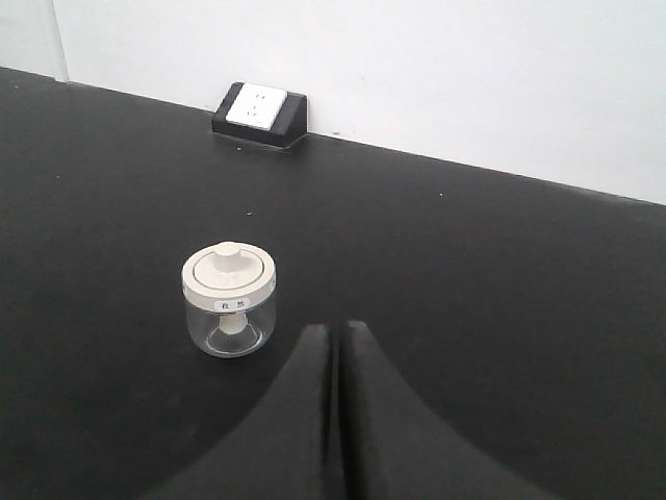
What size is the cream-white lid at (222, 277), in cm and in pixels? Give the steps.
Physical size: about 7.8 cm
Edge pixels: (182, 277), (275, 277)
Size in the image = 275 - 182 = 93 px
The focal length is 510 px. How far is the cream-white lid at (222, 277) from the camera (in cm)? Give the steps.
Distance from the camera = focal length * physical size / size in the image = 510 * 7.8 / 93 = 42.8 cm
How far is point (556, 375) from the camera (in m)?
0.473
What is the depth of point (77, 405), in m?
0.420
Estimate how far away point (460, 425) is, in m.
0.422
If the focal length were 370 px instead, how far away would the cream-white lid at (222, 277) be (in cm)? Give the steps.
Distance from the camera = focal length * physical size / size in the image = 370 * 7.8 / 93 = 31.0 cm
